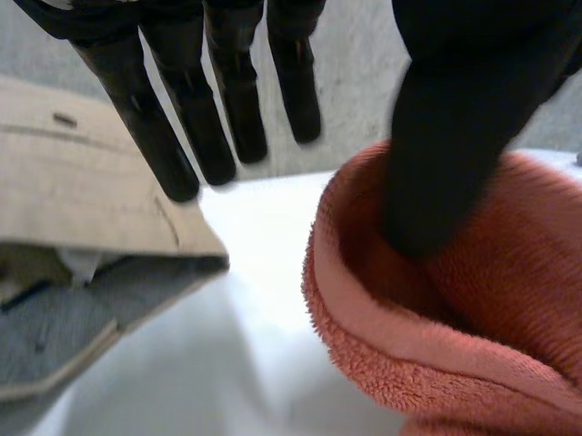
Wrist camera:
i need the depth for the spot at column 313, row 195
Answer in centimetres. roughly 56.3 centimetres
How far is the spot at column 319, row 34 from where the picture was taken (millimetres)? roughly 623 millimetres
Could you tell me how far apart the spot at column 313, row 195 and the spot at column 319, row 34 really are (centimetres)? roughly 29.5 centimetres
